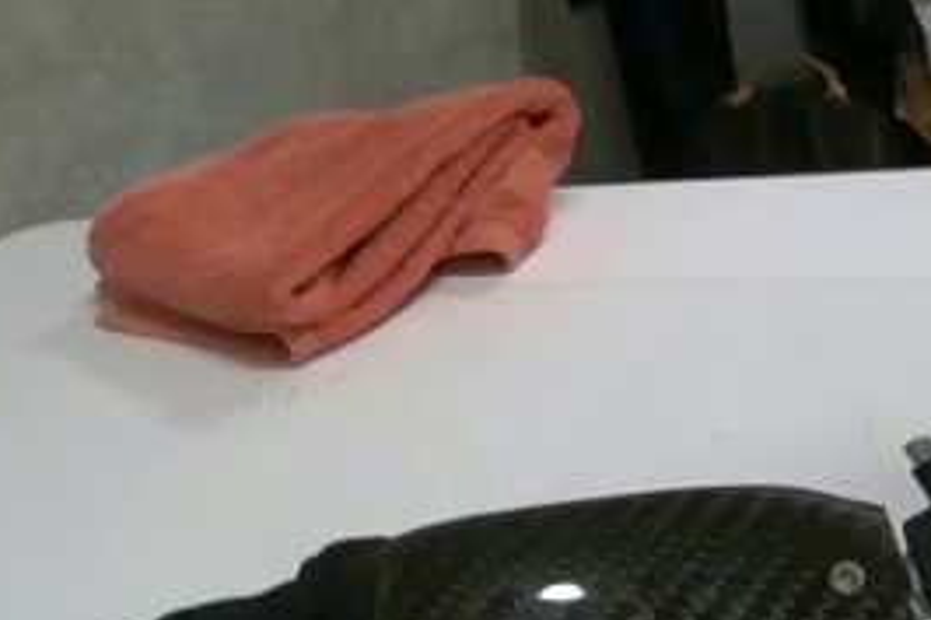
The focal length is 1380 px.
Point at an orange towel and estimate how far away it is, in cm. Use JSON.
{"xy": [344, 211], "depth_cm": 66.1}
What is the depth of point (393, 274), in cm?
67.0
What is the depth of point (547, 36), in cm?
184.3
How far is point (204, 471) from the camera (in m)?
0.569
